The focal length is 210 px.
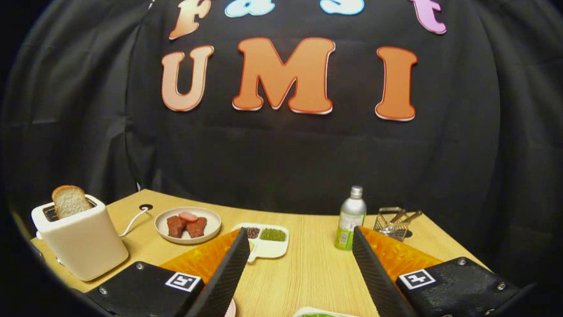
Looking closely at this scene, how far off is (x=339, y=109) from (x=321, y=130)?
0.110 m

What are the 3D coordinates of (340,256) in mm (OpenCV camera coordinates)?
(133, 273, 437)

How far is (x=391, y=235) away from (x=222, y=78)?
880mm

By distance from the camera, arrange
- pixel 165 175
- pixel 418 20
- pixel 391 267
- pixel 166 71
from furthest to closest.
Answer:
pixel 165 175 → pixel 166 71 → pixel 418 20 → pixel 391 267

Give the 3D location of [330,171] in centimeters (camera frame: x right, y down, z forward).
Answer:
(18.3, 5.9, 76.8)

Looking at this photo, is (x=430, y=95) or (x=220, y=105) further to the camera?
(x=220, y=105)

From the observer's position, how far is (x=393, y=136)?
2.269ft

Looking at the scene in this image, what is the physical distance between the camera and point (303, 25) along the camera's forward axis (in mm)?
675

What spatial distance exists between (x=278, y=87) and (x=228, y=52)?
302mm

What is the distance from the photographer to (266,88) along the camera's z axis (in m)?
0.755

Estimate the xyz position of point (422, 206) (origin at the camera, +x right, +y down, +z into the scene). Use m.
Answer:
(0.580, 0.244, 0.713)

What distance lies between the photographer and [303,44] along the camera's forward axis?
2.257ft

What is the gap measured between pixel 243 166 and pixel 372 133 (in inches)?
20.63

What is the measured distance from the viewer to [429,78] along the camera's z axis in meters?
0.607

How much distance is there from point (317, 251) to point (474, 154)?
772mm

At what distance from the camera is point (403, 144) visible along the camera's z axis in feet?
2.255

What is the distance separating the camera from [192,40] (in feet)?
2.615

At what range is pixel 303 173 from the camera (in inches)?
31.17

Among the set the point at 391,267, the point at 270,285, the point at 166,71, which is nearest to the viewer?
the point at 391,267

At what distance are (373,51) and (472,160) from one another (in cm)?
66.5

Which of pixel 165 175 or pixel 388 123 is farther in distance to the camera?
pixel 165 175

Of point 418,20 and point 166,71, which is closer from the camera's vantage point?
point 418,20

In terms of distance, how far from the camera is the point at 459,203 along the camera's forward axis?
648mm
